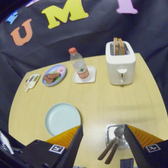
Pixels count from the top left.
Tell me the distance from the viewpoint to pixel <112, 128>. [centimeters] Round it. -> 30 cm
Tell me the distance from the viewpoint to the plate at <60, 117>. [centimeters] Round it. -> 40 cm
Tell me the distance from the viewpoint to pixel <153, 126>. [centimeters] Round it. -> 24 cm
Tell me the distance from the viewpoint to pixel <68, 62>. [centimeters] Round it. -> 72 cm
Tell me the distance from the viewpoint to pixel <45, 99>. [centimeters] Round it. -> 52 cm
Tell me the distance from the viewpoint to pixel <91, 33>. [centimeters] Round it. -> 58 cm
